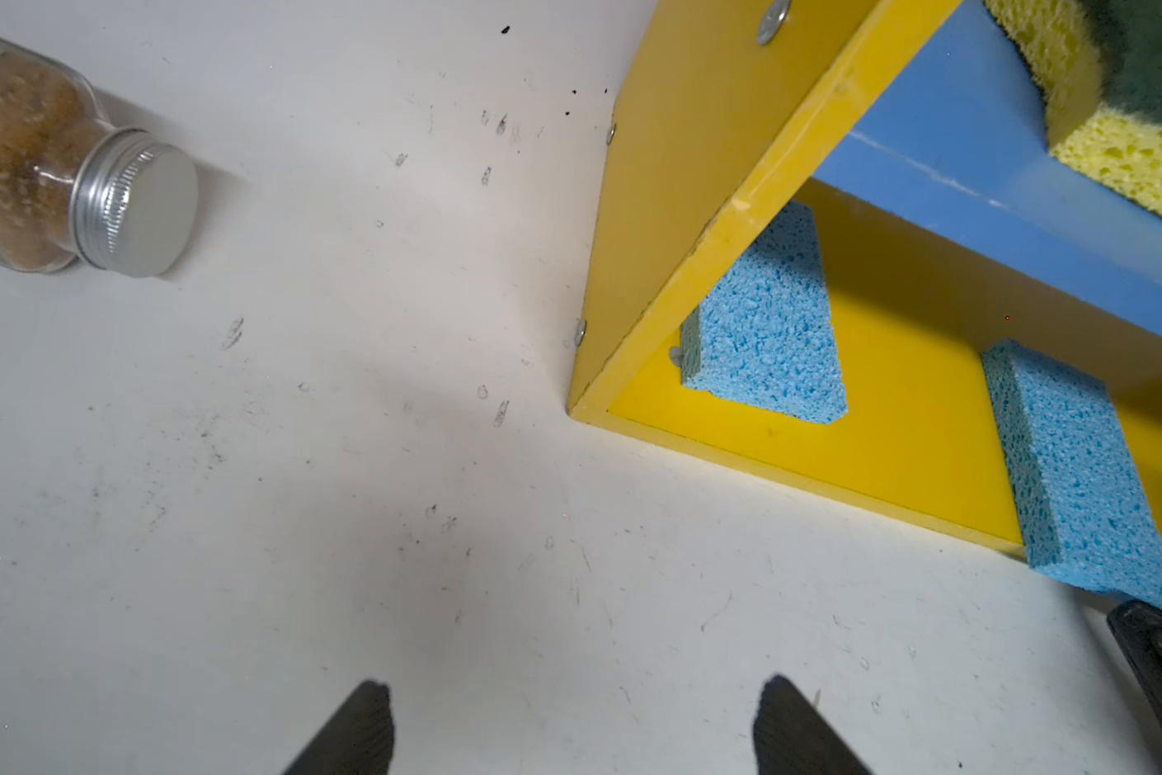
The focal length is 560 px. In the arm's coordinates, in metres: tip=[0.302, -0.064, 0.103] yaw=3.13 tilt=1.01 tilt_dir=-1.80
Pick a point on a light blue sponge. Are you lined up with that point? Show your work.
Light blue sponge: at (1093, 542)
Where the gripper would land if lowered vertically: (461, 712)
Offset right in the picture ~ 0.288 m
Offset up in the picture ~ 0.064 m
Picture right, in the arm's axes = (cos(yaw), sin(yaw)) = (cos(3.13), sin(3.13)) = (-1.000, 0.012)
Picture up, in the arm's axes = (-sin(yaw), cos(yaw)) = (-0.012, -1.000)
Move = offset right * picture right + offset up * picture up = 0.288 * (-1.000, 0.012) + 0.064 * (-0.012, -1.000) = (-0.289, -0.061) m
Goal = tip + move = (0.302, -0.064) + (-0.289, -0.061) = (0.013, -0.125) m
Distance to move = sqrt((-0.289)**2 + (-0.061)**2) = 0.295 m
Lined up (within 0.02 m)? 0.295 >= 0.02, so no
